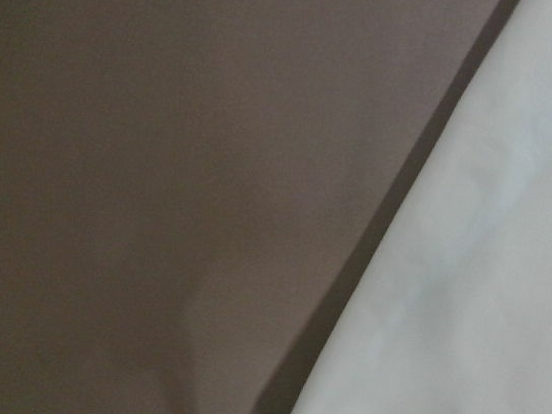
sensor-to-pixel <115, 286> distance: 15.7 cm
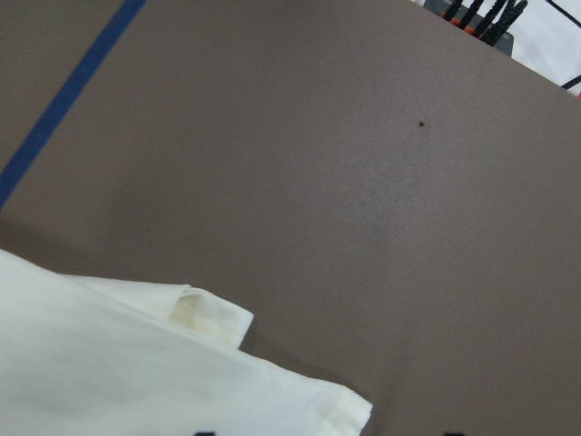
sensor-to-pixel <93, 326> distance: 19.5 cm
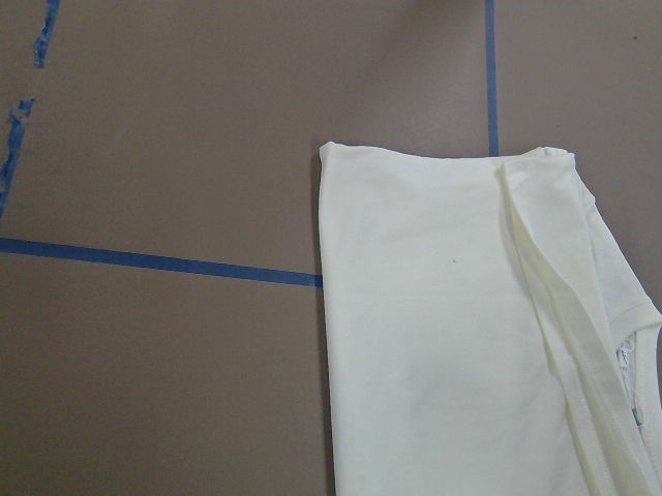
sensor-to-pixel <251, 423> distance: 34.3 cm
